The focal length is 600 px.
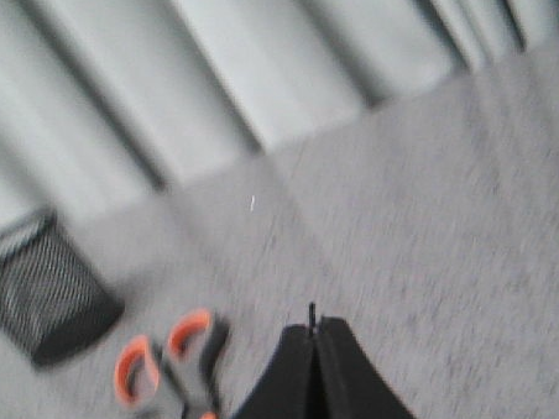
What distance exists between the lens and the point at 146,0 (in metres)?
0.652

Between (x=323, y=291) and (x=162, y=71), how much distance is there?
38.8 centimetres

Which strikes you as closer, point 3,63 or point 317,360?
point 317,360

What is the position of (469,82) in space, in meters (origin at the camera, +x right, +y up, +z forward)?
(0.180, 0.121, 0.564)

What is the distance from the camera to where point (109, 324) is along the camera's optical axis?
476 mm

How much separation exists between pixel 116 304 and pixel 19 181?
39.0 centimetres

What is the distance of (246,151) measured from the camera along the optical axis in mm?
708

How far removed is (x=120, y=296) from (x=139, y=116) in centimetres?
24.6

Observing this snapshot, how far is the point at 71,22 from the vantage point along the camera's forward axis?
0.650m

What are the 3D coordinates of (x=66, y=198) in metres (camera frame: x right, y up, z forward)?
(-0.279, 0.015, 0.819)

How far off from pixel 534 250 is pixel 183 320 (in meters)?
0.240

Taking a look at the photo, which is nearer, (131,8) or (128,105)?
(131,8)

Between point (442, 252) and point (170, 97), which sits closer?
point (442, 252)

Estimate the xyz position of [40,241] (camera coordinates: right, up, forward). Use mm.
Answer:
(-168, -22, 441)

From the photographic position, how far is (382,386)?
8.6cm

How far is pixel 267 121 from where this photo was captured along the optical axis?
67.4 cm

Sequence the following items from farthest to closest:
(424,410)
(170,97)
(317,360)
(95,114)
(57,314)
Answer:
(95,114)
(170,97)
(57,314)
(424,410)
(317,360)

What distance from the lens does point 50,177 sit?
0.809 meters

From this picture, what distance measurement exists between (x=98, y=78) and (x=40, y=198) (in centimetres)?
20.1

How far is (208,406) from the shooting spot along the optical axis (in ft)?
1.066

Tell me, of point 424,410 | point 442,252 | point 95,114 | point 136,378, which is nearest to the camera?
point 424,410

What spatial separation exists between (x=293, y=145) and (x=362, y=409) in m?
0.589

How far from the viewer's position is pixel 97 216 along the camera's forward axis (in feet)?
2.635
